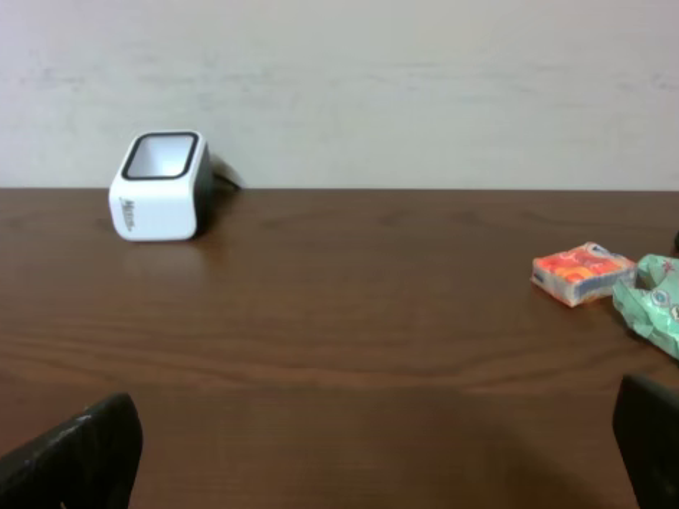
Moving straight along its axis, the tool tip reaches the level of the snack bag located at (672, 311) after 22.3 centimetres.
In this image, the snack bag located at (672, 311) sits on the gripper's right.
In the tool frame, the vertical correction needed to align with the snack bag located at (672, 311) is 10.7 centimetres down.
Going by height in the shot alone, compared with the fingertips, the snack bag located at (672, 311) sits higher.
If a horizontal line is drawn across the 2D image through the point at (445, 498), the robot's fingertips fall above it.
